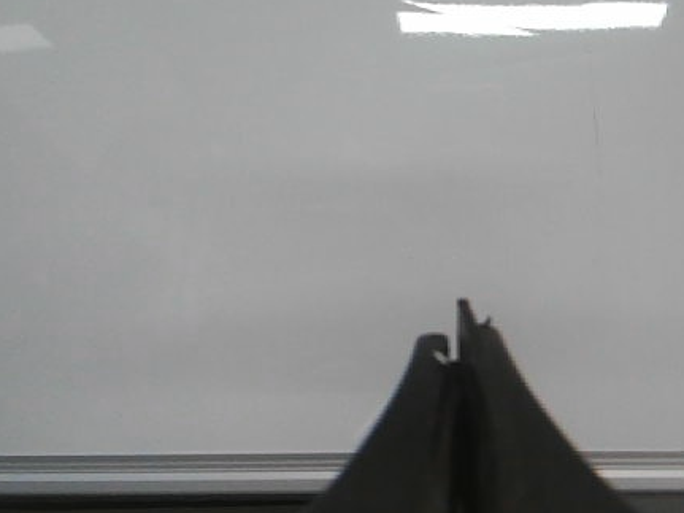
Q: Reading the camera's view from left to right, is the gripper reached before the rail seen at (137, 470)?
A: No.
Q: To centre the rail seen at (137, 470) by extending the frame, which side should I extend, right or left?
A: Left.
